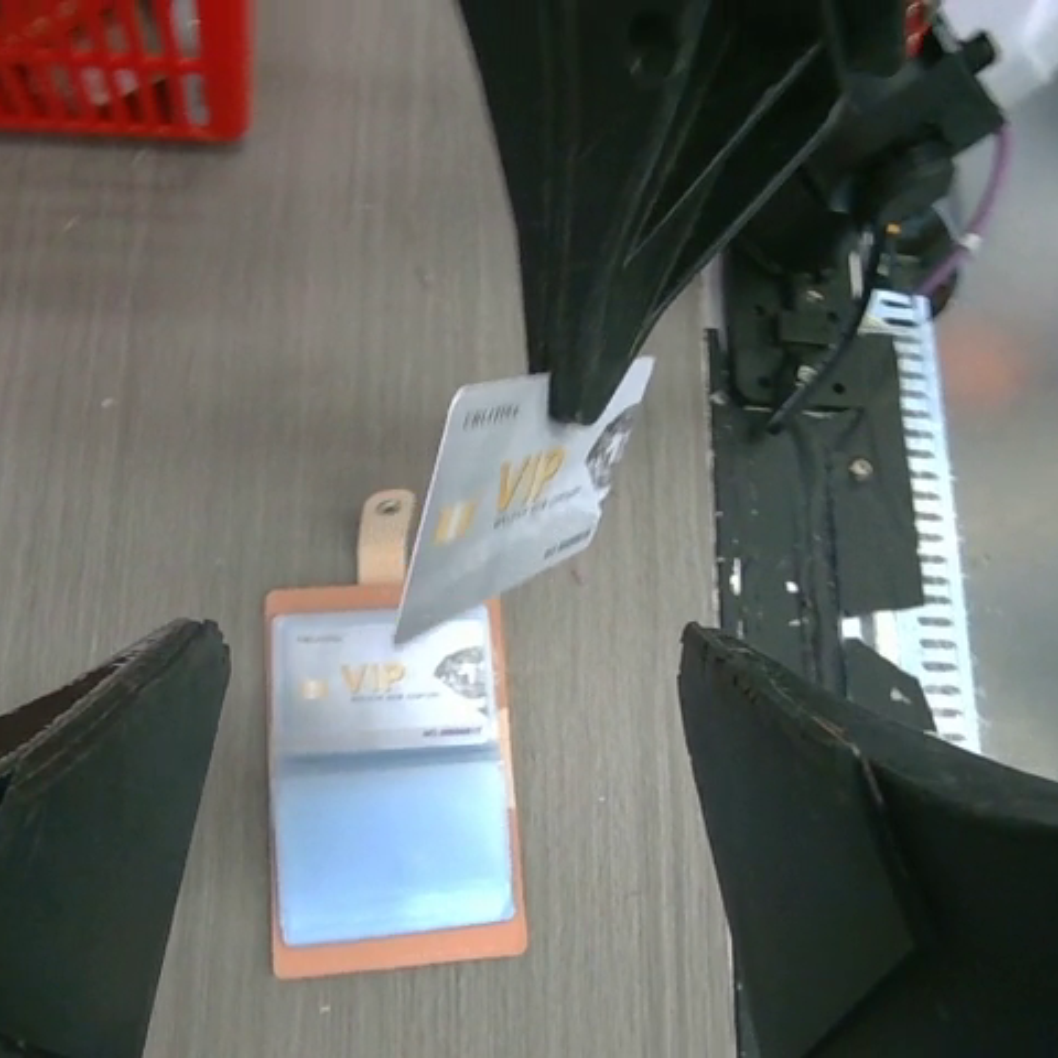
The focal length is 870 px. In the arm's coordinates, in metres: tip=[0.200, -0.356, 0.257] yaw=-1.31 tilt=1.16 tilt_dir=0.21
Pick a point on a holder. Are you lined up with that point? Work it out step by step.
Holder: pixel (393, 882)
Going straight down, the gripper lands at: (399, 724)
Gap right in the picture ~ -0.001 m
Gap up in the picture ~ -0.064 m
Picture right, in the arm's axes = (cos(yaw), sin(yaw)) = (cos(-1.31), sin(-1.31)) = (0.258, -0.966)
Picture up, in the arm's axes = (-sin(yaw), cos(yaw)) = (0.966, 0.258)
Move = gap right * picture right + gap up * picture up = -0.001 * (0.258, -0.966) + (-0.064) * (0.966, 0.258) = (-0.062, -0.016) m
Goal = tip + move = (0.200, -0.356) + (-0.062, -0.016) = (0.138, -0.372) m
Length of the move = sqrt((-0.062)**2 + (-0.016)**2) = 0.064 m
Lined up (within 0.02 m)? 0.064 >= 0.02, so no
